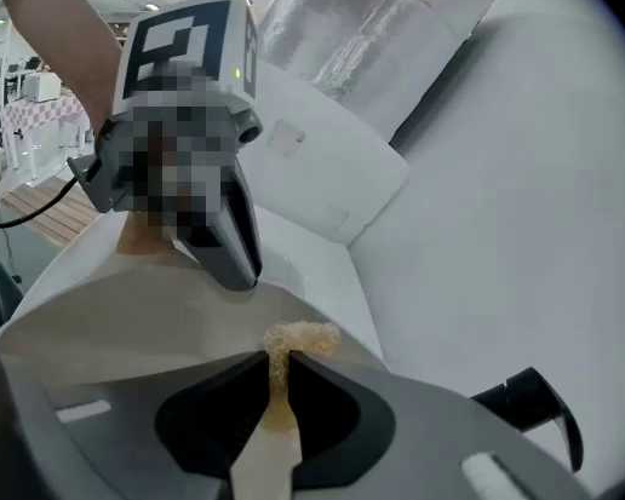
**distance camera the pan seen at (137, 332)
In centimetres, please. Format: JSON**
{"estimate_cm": 9.1}

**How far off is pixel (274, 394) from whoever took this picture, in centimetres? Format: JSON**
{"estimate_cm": 9.3}

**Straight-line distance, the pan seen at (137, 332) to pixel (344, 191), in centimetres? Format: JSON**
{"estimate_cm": 39.0}

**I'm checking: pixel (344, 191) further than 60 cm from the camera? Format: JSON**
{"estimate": false}

